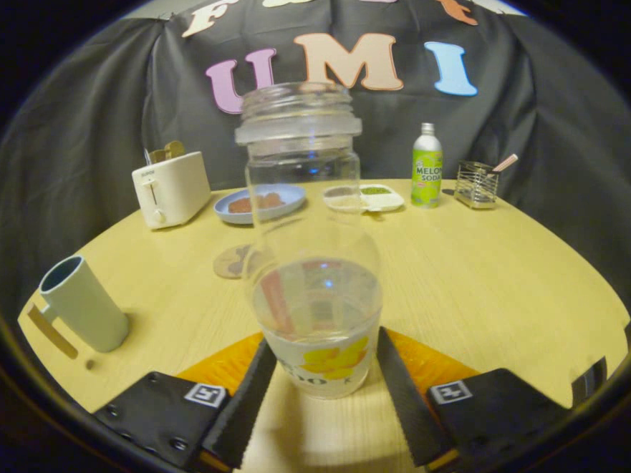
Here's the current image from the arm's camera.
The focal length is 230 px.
**Find the depth of the spot at (389, 247).**
306 millimetres

**Estimate the camera's range to the spot at (342, 348).**
91 millimetres

**What distance separates the spot at (284, 189) from the camera?**
75 millimetres

